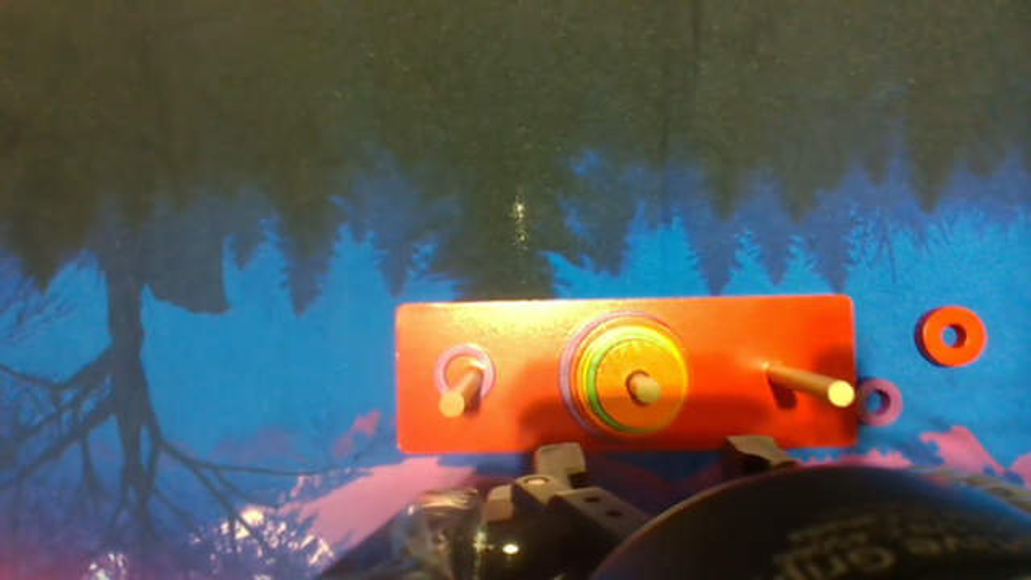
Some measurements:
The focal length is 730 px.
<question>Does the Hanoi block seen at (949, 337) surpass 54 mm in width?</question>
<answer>Nope.</answer>
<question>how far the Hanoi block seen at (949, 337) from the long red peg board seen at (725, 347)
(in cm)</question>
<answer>9.3 cm.</answer>
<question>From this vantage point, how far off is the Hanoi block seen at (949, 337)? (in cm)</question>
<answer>29.6 cm.</answer>
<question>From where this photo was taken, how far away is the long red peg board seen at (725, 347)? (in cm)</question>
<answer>28.7 cm.</answer>
